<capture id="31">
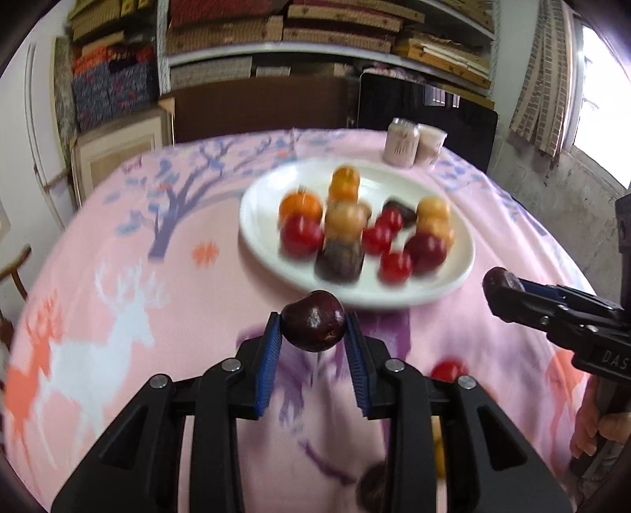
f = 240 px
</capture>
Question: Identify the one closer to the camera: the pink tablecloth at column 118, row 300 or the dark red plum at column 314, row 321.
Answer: The dark red plum

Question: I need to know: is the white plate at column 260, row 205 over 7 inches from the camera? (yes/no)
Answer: Yes

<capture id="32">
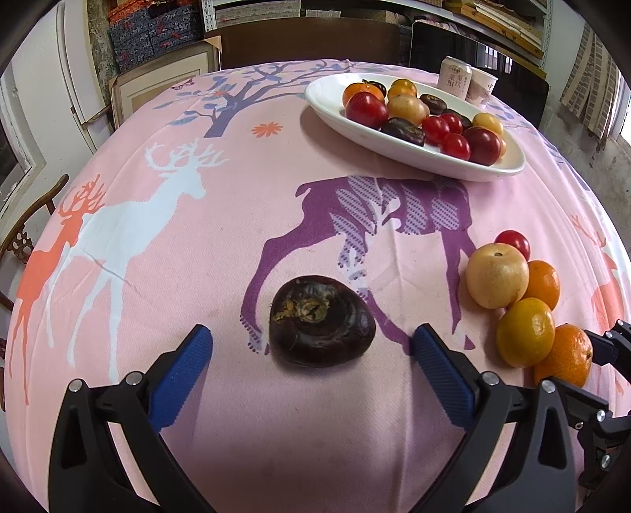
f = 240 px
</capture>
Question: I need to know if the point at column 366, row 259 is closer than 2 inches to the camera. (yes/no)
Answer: No

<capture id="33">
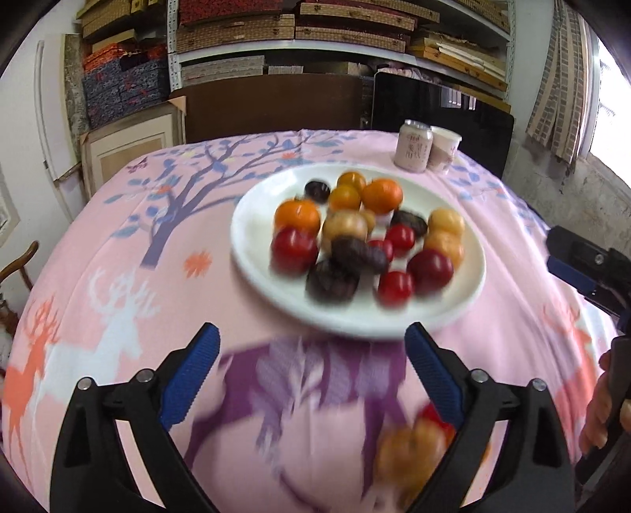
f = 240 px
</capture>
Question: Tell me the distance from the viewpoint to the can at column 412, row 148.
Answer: 14.9 inches

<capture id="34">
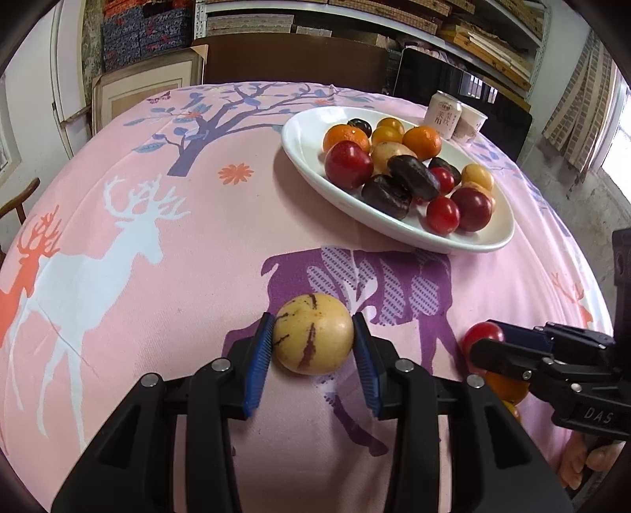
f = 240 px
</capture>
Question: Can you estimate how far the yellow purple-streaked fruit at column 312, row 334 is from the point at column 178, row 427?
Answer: 3.5 inches

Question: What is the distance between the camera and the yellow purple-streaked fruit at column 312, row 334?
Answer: 3.9 inches

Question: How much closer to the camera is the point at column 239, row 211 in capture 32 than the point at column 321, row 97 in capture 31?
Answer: 31.6 inches

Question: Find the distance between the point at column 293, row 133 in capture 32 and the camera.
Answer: 8.5 inches

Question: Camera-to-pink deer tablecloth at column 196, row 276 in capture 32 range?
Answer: 5.1 inches

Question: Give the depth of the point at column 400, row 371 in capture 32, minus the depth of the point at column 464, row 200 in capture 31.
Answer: -9.8 inches

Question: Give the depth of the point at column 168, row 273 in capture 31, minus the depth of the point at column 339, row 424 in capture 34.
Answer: 4.4 inches

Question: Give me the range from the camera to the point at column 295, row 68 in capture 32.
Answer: 15.3 inches

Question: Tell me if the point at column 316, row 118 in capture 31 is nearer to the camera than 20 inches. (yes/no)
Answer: No

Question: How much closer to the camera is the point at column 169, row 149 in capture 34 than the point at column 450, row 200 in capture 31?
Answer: 5.0 inches

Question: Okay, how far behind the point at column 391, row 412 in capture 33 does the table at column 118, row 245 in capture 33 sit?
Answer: 4.0 inches

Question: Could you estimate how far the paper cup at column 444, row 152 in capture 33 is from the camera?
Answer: 15.2 inches

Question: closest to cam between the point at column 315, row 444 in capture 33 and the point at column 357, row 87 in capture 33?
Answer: The point at column 315, row 444 in capture 33

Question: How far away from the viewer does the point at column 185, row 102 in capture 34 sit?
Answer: 13.1 inches

